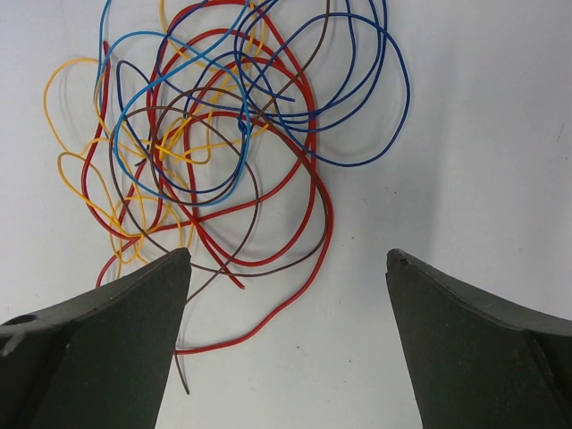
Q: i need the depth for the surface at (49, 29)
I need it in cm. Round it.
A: About 29 centimeters.
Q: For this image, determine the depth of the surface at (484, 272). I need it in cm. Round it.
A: About 20 centimeters.
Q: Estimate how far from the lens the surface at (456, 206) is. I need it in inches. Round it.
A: About 8 inches.
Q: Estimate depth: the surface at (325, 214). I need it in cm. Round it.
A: About 22 centimeters.
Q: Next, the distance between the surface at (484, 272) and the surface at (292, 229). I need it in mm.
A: About 117 millimeters.
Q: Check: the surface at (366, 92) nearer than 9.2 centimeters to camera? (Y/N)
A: N.
